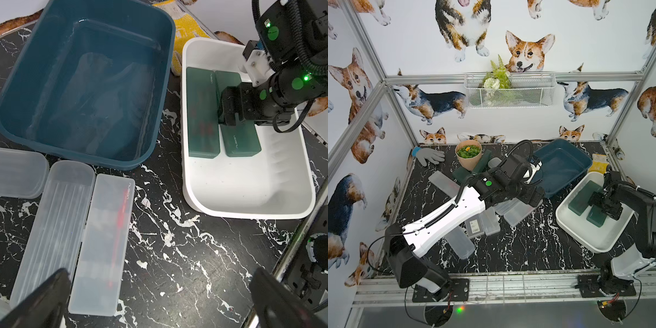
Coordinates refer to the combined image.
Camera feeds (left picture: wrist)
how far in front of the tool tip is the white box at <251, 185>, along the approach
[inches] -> 11.3 inches
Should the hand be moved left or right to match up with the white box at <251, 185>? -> right
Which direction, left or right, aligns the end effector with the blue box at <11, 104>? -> left
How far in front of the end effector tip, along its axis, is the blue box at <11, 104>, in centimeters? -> 25.8 centimeters
